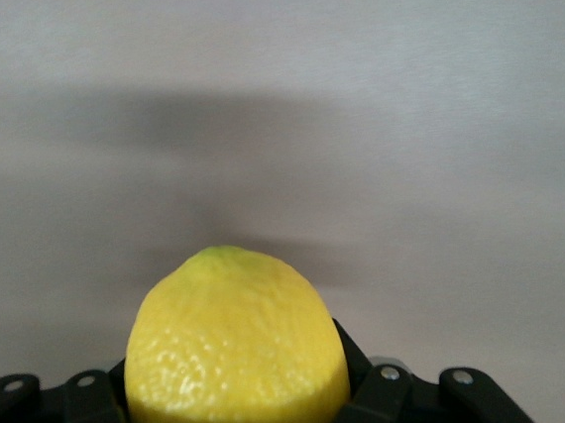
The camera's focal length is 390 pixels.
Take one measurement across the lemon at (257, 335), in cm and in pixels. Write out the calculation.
Actual size ≈ 6.1 cm
Endpoints: (130, 335), (337, 335)
Size in the image = 337 - 130 = 207 px
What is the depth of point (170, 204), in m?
0.228
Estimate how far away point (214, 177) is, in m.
0.223
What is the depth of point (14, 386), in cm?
10.4
